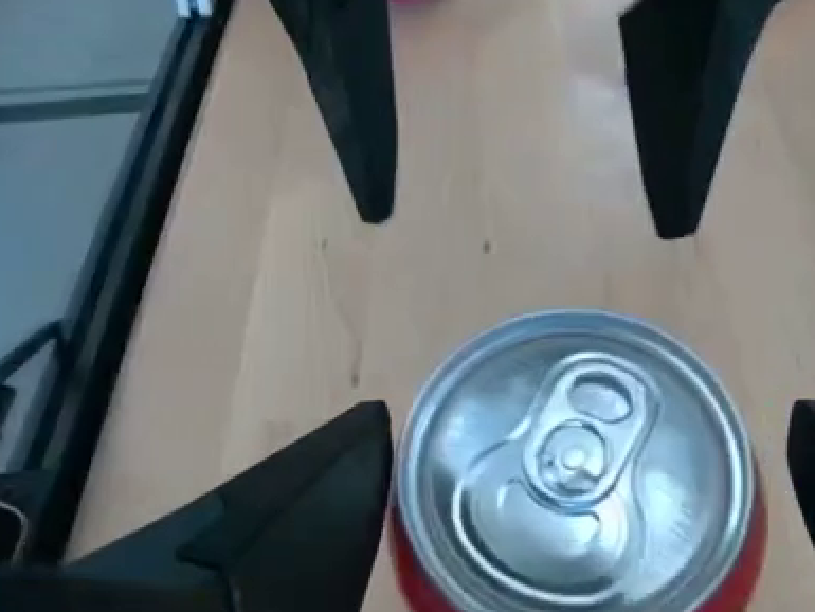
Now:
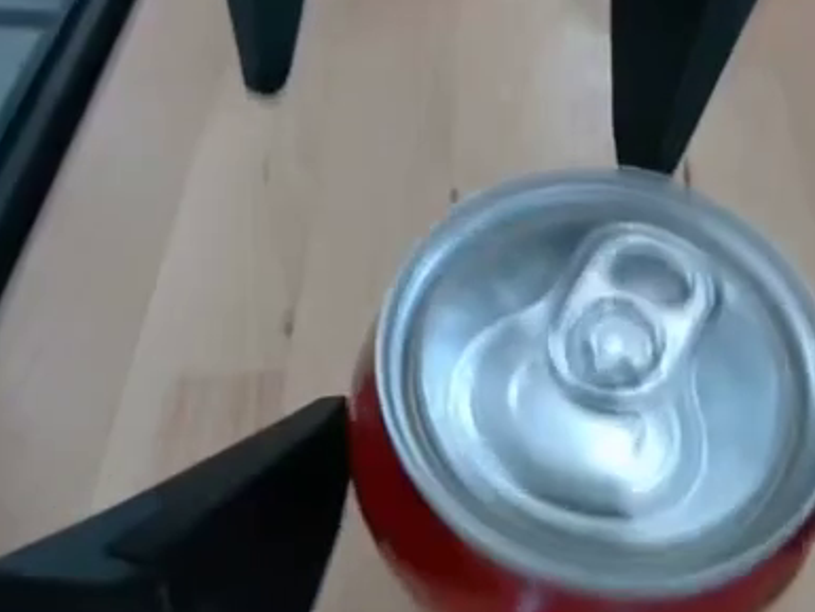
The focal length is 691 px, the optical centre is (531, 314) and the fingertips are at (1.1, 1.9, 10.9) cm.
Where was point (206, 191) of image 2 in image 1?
[276, 265]
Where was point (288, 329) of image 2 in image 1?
[355, 380]
